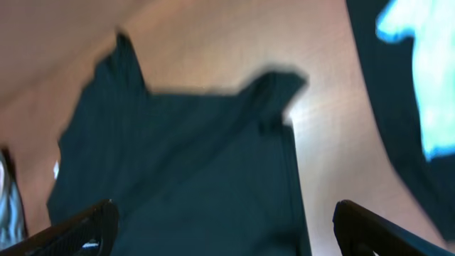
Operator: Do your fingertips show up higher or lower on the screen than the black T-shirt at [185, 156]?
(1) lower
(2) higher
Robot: (1)
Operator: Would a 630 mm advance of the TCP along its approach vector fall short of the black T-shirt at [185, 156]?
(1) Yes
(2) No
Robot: (2)
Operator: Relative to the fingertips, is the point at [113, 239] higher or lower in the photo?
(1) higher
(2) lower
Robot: (2)
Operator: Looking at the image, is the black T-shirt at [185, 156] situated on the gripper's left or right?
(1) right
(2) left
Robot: (2)
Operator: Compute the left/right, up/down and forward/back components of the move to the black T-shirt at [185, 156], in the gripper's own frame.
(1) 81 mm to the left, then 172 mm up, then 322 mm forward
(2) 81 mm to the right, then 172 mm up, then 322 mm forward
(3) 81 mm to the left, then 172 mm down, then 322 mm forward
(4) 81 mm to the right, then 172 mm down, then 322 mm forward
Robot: (3)
